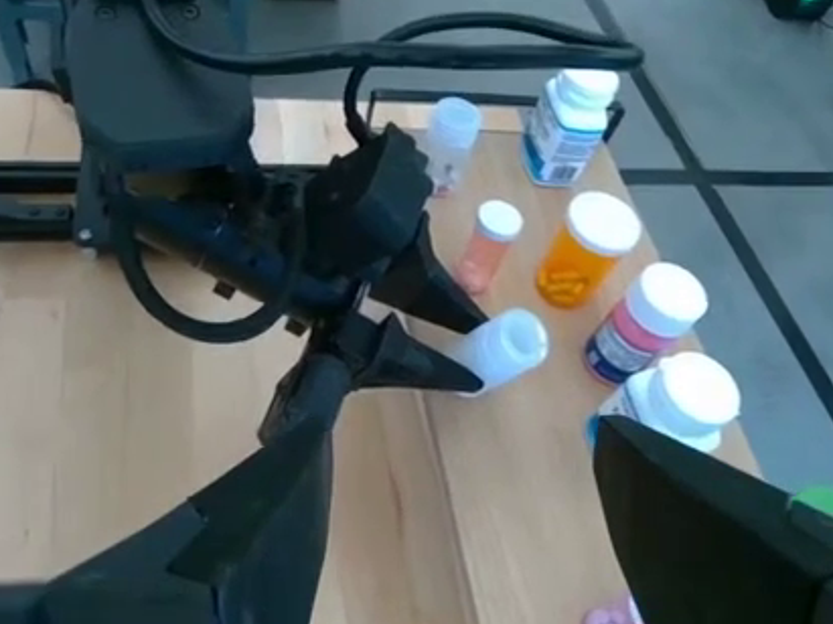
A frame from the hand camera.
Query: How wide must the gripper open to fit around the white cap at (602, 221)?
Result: approximately 4.5 centimeters
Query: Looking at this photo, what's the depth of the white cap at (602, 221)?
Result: approximately 38.2 centimeters
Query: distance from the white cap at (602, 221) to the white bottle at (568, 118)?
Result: approximately 9.7 centimeters
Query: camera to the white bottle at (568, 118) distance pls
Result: approximately 43.7 centimeters
